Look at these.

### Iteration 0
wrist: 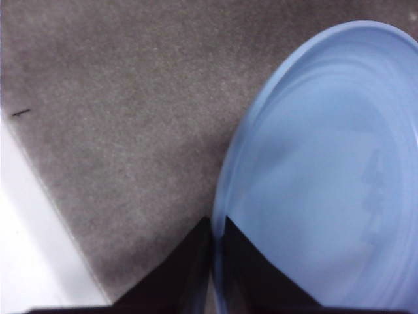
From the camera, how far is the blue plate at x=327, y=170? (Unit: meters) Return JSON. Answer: {"estimate_m": 0.154}
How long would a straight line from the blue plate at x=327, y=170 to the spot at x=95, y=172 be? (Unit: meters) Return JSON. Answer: {"estimate_m": 0.123}

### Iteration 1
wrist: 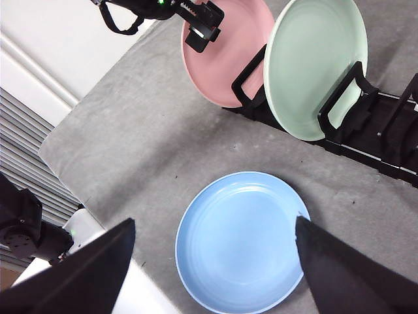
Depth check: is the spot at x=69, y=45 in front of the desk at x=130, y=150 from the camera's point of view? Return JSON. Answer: {"estimate": false}

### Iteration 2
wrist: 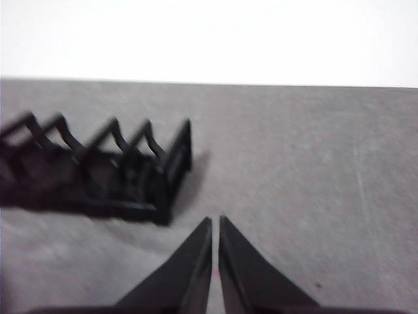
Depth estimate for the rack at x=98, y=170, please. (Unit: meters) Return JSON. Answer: {"estimate_m": 0.382}
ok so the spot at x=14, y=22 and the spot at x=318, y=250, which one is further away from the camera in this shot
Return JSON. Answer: {"estimate": "spot at x=14, y=22"}
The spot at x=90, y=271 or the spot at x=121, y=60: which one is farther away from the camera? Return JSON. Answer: {"estimate": "spot at x=121, y=60"}
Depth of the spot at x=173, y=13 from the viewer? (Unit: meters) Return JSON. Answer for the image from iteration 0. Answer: {"estimate_m": 0.173}
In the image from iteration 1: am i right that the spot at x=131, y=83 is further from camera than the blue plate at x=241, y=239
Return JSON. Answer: {"estimate": true}
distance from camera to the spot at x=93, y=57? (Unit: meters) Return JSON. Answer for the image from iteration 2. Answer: {"estimate_m": 0.729}
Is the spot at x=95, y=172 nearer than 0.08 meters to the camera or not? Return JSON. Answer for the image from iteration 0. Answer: {"estimate": false}
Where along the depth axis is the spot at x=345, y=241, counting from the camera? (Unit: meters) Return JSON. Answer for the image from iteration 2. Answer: {"estimate_m": 0.309}
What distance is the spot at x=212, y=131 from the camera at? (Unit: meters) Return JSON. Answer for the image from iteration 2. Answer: {"estimate_m": 0.512}
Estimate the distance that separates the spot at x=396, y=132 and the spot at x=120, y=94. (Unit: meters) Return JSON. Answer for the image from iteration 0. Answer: {"estimate_m": 0.158}
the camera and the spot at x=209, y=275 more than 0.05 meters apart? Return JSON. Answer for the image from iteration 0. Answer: {"estimate": true}
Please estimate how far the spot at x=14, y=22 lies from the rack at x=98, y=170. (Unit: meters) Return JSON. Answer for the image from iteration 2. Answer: {"estimate_m": 0.574}
